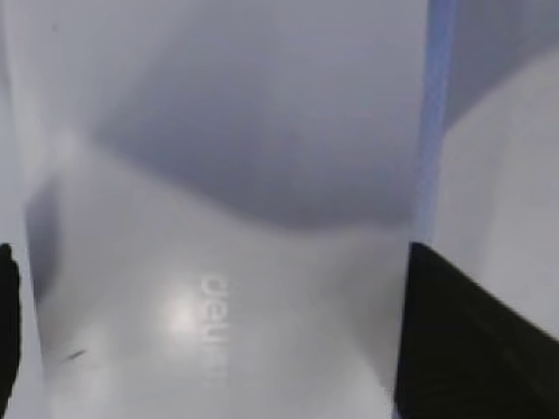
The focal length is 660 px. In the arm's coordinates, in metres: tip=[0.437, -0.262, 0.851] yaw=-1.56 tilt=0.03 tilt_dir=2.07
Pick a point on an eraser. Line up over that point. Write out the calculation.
Eraser: pixel (215, 118)
Spot straight below the gripper: (198, 285)
Gap right in the picture ≈ 0.002 m
Gap up in the picture ≈ 0.035 m
Picture right, in the arm's axes = (cos(yaw), sin(yaw)) = (cos(-1.56), sin(-1.56)) = (0.011, -1.000)
Picture up, in the arm's axes = (-sin(yaw), cos(yaw)) = (1.000, 0.011)
Move = gap right × picture right + gap up × picture up = 0.002 × (0.011, -1.000) + 0.035 × (1.000, 0.011) = (0.035, -0.002) m
Goal = tip + move = (0.437, -0.262) + (0.035, -0.002) = (0.472, -0.264) m
Distance to move = √(0.035² + (-0.002)²) = 0.035 m
Already lined up (within 0.02 m)? 0.035 ≥ 0.02, so no
